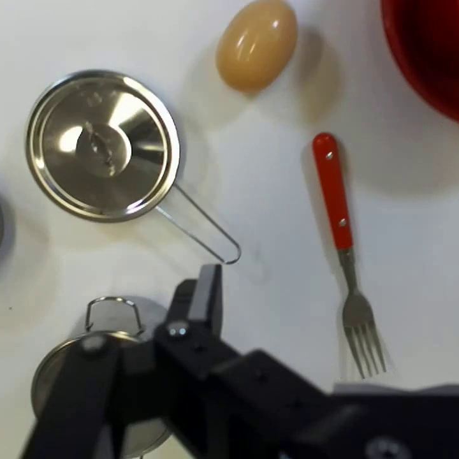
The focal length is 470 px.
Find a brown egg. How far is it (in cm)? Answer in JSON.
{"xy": [258, 44], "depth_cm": 27.9}
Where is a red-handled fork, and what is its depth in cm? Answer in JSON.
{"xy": [335, 198], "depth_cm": 33.4}
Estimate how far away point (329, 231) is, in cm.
35.2
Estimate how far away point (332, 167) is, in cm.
32.8
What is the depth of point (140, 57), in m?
0.317
